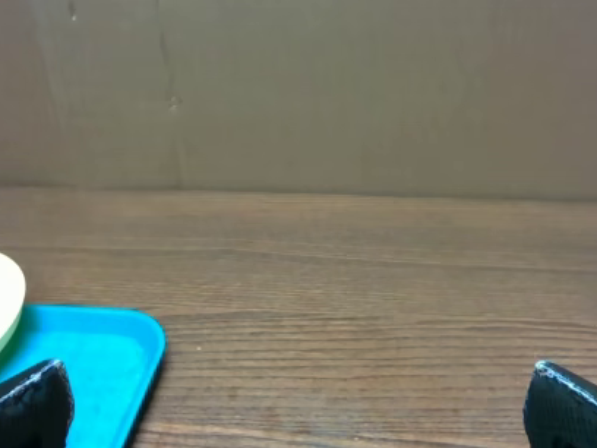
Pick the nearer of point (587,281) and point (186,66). point (587,281)
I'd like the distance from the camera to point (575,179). approx. 60.2 centimetres
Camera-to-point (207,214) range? approx. 57.8 centimetres
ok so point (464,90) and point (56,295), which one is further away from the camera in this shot point (464,90)
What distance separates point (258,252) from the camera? approx. 50.0 centimetres
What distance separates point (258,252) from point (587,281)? approx. 32.3 centimetres
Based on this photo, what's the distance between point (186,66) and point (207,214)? approx. 17.9 centimetres
